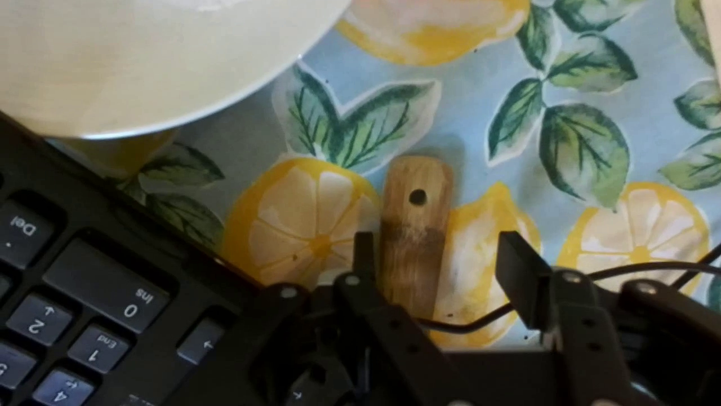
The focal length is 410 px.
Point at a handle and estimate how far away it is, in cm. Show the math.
Pixel: (419, 179)
Edge pixels: (381, 231), (444, 240)
Size in the image = √((444 − 381)² + (240 − 231)²) = 64 px
Real size ≈ 2.6 cm
Depth = focal length × real size / size in the image = 410 × 2.6 / 64 = 16.7 cm
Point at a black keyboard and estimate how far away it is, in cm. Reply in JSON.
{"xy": [121, 299], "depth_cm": 12.6}
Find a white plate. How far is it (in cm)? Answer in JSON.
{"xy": [121, 68], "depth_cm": 12.9}
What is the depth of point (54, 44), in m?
0.128
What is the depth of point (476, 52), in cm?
15.5
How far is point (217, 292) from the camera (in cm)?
13.4
